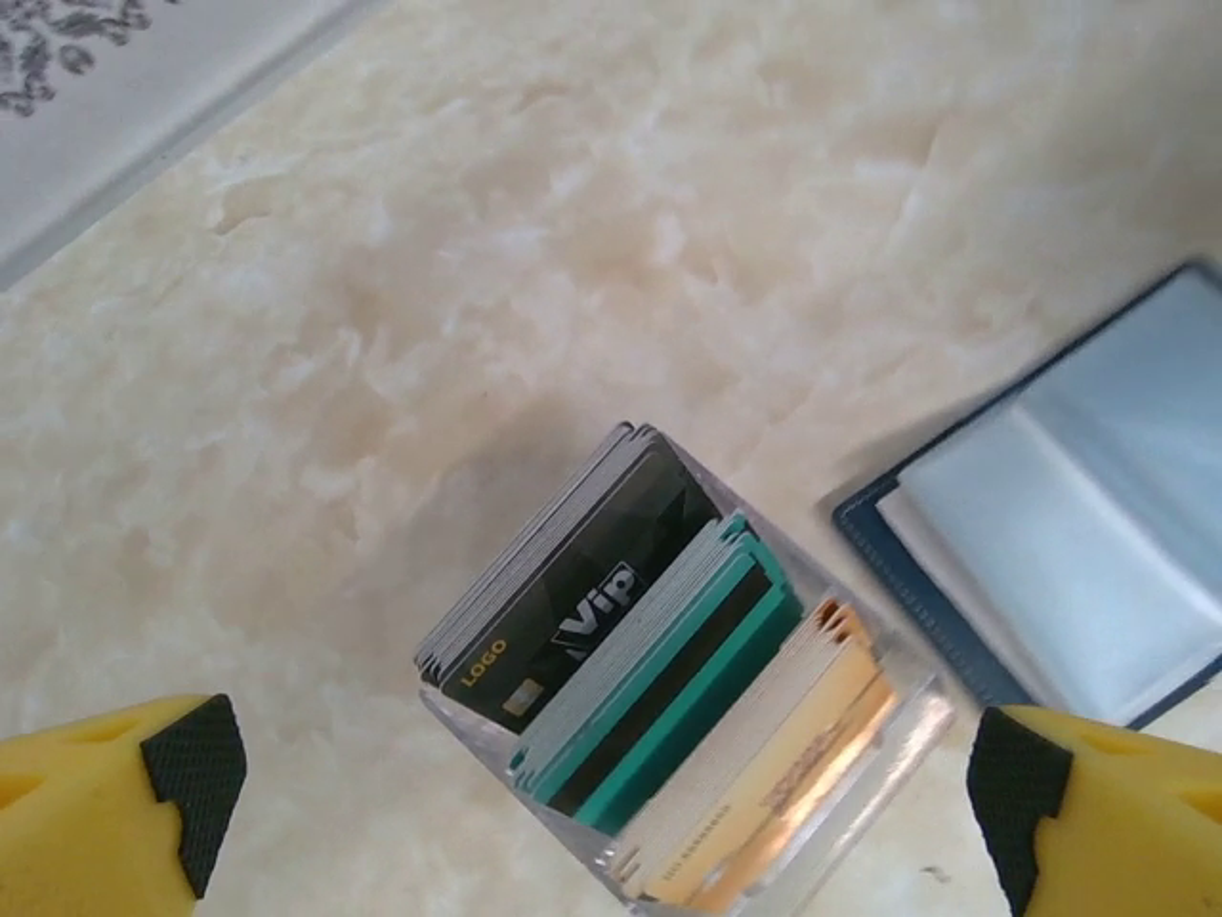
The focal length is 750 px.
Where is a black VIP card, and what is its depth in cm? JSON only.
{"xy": [566, 610], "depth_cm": 20.5}
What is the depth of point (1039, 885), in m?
0.081
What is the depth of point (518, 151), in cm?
34.4
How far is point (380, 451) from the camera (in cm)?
31.1
